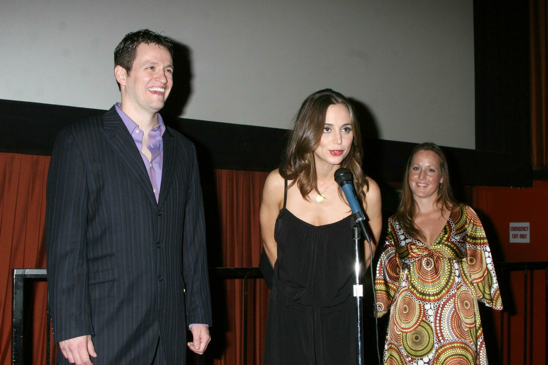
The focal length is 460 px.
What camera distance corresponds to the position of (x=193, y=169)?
6.55ft

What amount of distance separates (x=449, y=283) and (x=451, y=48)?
3648mm

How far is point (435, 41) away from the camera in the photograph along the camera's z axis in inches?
205

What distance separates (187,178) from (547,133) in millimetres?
4986

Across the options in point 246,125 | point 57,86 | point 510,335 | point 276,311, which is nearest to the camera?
point 276,311

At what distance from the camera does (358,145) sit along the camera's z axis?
212 cm

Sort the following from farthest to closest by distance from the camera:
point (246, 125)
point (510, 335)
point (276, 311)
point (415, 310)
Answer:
point (510, 335) > point (246, 125) > point (415, 310) > point (276, 311)

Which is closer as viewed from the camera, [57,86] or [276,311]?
[276,311]

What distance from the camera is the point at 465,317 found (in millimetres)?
2531

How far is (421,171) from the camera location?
2.90 m

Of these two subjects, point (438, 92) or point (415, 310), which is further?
point (438, 92)

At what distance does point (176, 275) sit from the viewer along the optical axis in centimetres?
180

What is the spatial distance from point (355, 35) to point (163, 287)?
3.72 metres

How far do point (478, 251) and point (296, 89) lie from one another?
2283mm

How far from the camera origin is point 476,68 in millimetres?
5500

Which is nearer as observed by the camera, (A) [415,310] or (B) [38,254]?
(A) [415,310]

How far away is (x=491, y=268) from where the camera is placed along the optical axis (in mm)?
2656

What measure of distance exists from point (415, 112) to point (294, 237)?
11.6 ft

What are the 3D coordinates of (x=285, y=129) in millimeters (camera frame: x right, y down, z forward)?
(104, -486, 4246)

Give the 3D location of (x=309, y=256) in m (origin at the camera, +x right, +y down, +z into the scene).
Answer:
(0.15, 0.31, 1.97)

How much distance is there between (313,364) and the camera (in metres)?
1.85

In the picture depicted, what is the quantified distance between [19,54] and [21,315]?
191 centimetres

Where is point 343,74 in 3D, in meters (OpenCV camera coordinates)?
(0.69, -1.08, 4.61)
